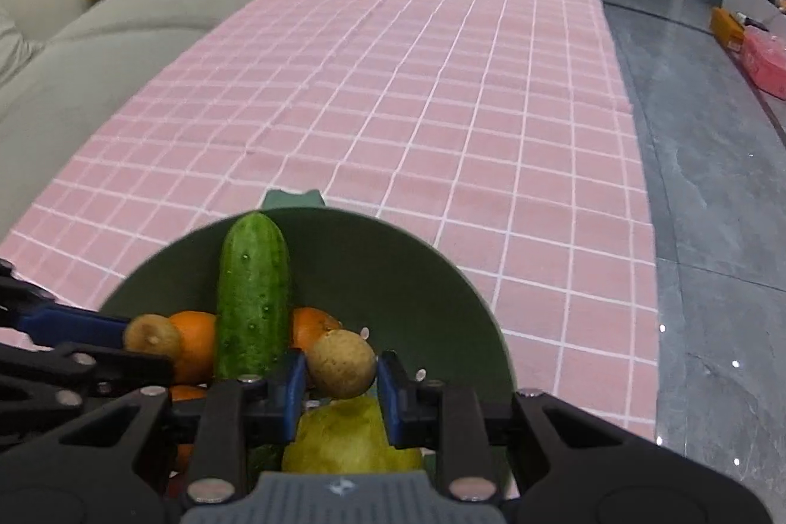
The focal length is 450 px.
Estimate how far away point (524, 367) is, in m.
0.231
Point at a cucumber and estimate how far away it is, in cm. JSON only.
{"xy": [252, 332], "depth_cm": 18.4}
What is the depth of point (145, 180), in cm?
38.4
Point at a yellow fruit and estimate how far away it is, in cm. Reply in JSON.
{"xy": [341, 361], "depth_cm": 14.1}
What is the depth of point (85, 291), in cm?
30.8
